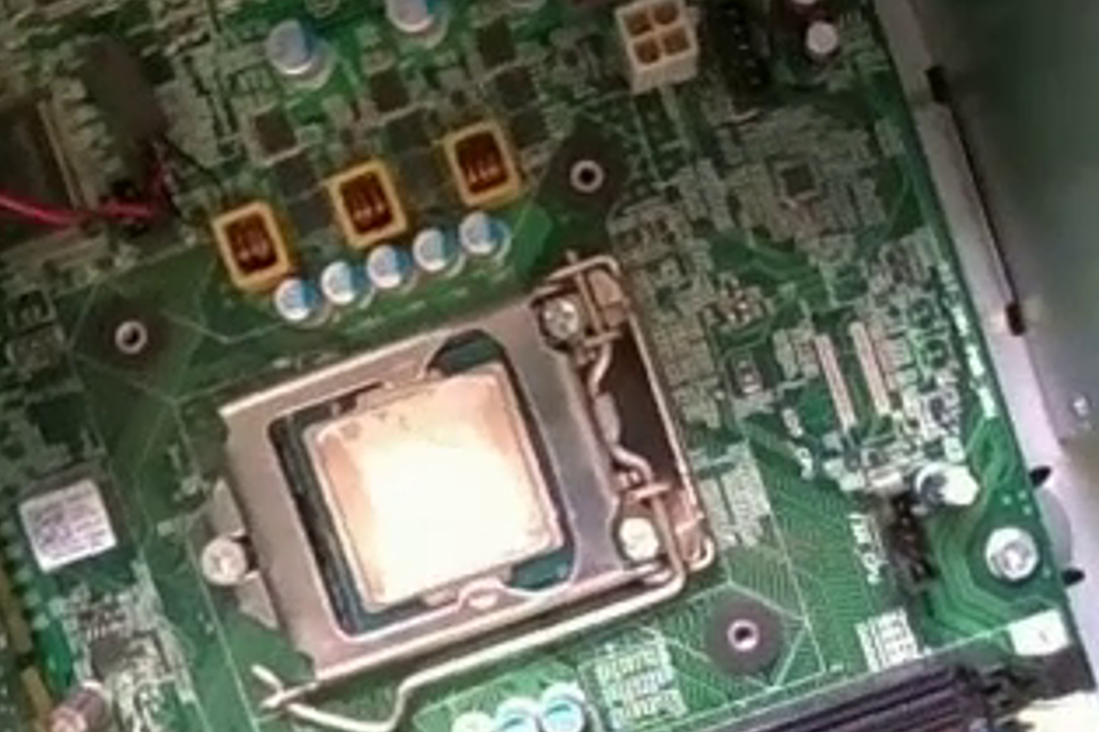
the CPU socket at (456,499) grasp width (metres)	0.051
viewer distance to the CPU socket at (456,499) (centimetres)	21.2
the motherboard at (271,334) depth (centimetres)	21.5
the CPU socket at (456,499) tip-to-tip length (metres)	0.072
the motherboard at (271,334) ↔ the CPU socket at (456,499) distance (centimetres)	3.9
